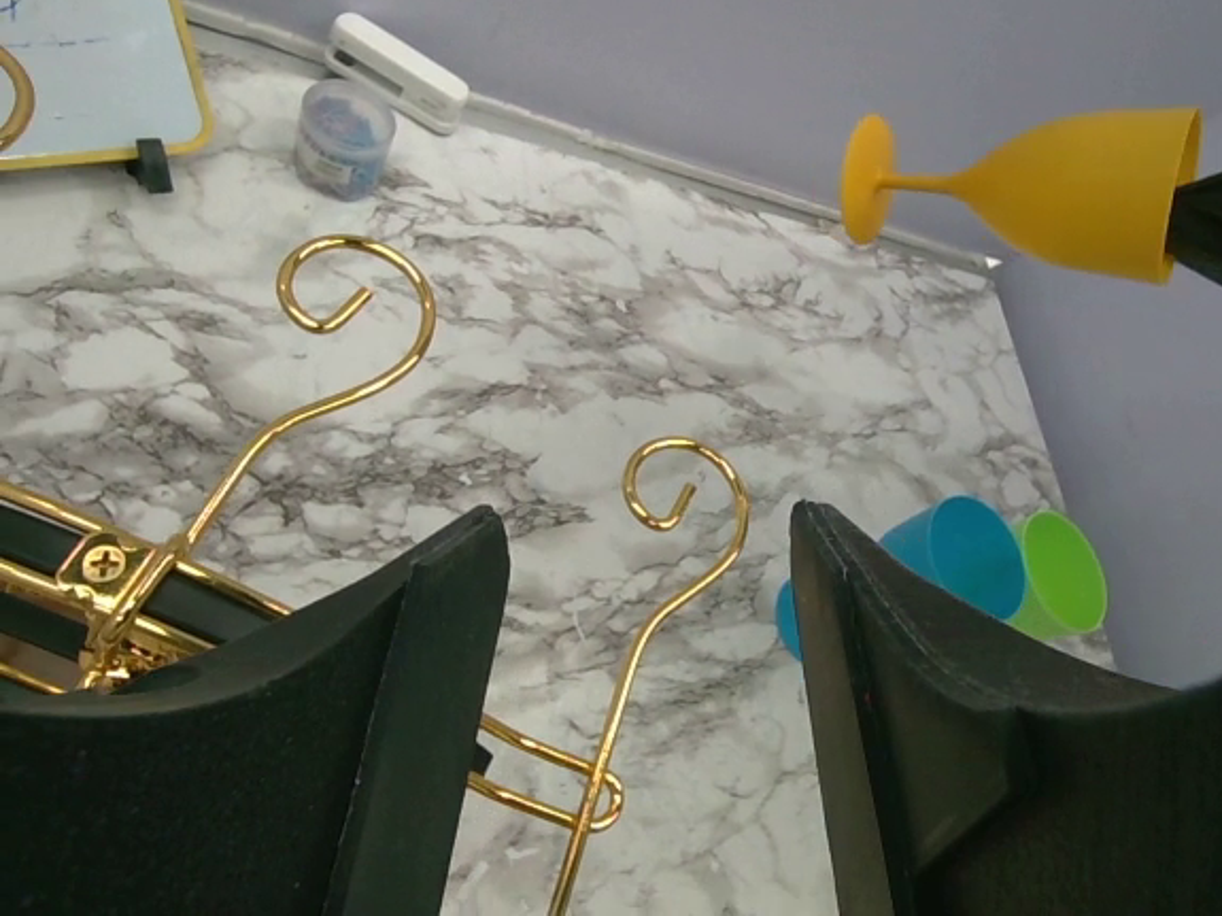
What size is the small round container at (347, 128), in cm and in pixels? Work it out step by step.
Physical size ≈ 7.4 cm
Opposite edges: (324, 191), (358, 86)
Apparent size = √((358 − 324)² + (191 − 86)²) = 110 px
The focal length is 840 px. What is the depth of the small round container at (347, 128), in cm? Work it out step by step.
Distance from the camera = focal length × physical size / apparent size = 840 × 7.4 / 110 = 56.5 cm
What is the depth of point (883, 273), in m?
0.879
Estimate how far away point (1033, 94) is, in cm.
77.7
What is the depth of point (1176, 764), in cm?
4.1
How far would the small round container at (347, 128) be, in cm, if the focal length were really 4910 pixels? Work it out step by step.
Distance from the camera = focal length × physical size / apparent size = 4910 × 7.4 / 110 = 330.3 cm
